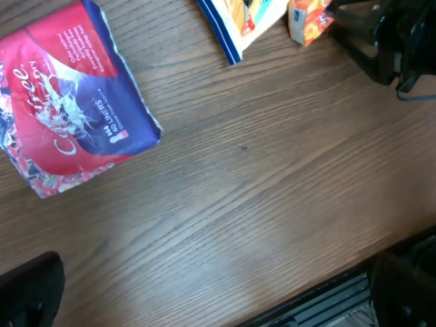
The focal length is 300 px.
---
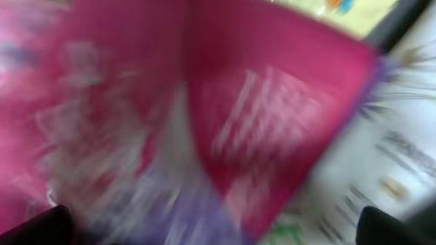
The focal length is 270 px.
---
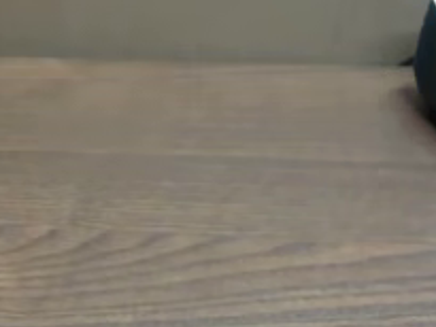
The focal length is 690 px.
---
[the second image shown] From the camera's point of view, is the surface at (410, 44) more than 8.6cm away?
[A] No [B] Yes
B
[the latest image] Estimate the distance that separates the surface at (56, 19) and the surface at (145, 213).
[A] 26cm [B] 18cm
A
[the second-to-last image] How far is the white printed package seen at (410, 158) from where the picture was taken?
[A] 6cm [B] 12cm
B
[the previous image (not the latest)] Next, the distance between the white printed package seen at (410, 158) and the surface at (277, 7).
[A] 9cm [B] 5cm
A
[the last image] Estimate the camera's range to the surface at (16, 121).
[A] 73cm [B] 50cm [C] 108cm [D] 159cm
B
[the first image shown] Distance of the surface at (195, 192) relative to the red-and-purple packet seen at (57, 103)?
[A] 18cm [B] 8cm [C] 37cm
A
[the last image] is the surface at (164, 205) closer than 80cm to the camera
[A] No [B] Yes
B
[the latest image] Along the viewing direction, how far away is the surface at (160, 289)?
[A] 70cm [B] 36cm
B
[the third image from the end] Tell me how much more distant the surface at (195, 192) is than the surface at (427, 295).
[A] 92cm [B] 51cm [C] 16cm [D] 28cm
D
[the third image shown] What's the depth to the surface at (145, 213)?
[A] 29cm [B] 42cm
B
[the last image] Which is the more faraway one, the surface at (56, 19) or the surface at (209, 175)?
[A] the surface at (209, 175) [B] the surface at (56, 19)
B
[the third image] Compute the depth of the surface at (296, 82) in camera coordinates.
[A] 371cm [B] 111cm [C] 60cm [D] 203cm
C
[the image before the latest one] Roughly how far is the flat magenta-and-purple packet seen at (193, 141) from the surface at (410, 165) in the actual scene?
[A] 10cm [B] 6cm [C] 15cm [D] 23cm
A
